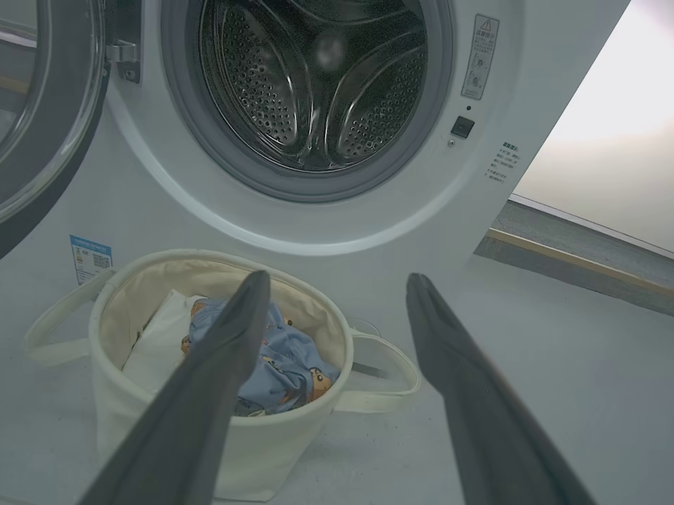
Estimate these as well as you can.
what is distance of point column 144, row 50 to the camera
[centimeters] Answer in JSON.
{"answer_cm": 38.4}
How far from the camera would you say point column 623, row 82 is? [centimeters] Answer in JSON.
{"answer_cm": 115.5}
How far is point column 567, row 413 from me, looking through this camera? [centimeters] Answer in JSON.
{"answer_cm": 73.7}
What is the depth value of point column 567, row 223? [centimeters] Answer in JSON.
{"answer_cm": 145.5}
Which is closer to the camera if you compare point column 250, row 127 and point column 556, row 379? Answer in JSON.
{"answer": "point column 250, row 127"}
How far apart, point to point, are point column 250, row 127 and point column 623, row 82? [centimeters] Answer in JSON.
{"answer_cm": 140.7}
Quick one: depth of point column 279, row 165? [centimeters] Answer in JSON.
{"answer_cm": 47.6}
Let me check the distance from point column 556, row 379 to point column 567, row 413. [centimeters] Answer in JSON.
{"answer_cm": 9.8}
